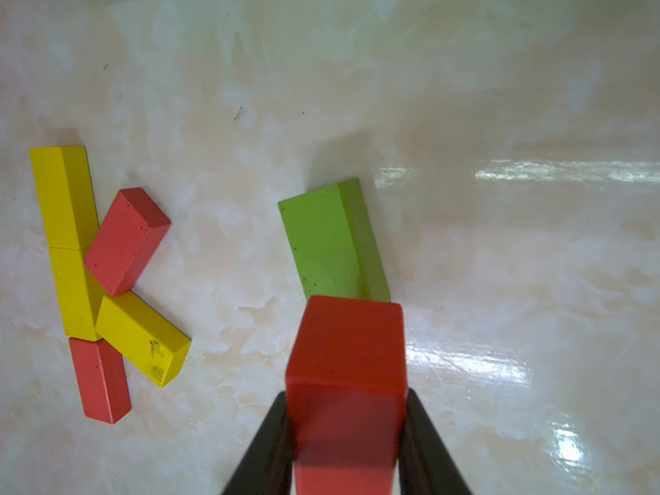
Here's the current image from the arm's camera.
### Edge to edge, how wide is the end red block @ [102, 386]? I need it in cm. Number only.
3.4

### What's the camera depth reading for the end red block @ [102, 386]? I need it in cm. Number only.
22.8

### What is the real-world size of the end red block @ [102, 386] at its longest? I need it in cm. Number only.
5.9

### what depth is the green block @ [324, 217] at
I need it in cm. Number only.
13.4

